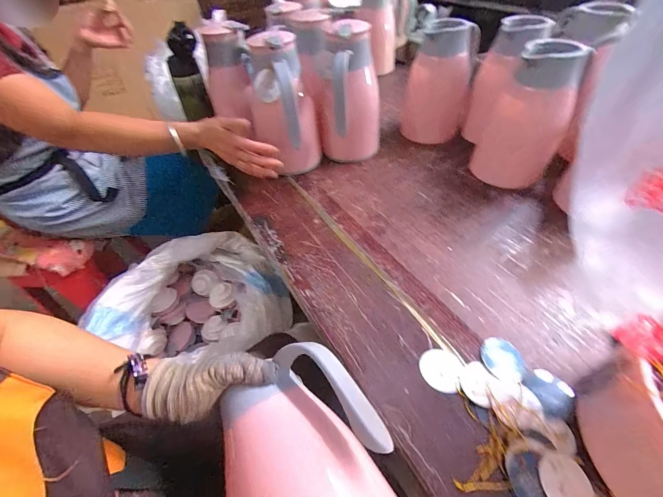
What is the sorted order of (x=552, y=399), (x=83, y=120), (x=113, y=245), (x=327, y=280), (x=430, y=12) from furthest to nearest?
(x=430, y=12)
(x=113, y=245)
(x=83, y=120)
(x=327, y=280)
(x=552, y=399)

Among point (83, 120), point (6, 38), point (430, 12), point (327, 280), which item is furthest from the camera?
point (430, 12)

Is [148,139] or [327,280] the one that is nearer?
[327,280]

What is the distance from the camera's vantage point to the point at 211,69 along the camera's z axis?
76.0 centimetres

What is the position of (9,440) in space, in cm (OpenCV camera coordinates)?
(-24.0, 14.3, 22.3)

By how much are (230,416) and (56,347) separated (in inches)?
8.09

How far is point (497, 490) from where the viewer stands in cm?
29.6

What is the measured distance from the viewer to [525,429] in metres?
0.32

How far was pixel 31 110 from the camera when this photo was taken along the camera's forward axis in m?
0.55

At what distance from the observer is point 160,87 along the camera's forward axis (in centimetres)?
79.6

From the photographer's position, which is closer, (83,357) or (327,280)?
(83,357)

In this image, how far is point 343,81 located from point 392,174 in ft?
0.69

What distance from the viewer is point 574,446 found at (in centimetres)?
31.4

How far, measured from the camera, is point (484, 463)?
311 millimetres

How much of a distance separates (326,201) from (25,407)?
49.8 centimetres

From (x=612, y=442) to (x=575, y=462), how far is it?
0.134 ft

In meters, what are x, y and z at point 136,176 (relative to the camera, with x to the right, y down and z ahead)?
(-0.588, -0.218, 0.902)

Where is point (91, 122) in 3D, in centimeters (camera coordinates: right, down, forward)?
(-45.6, -23.9, 56.8)

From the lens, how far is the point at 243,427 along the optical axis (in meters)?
0.29

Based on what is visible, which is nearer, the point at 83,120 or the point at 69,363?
the point at 69,363

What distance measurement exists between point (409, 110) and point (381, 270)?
1.549 feet

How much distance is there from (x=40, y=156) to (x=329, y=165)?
2.526 feet

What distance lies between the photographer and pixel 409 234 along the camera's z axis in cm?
53.8
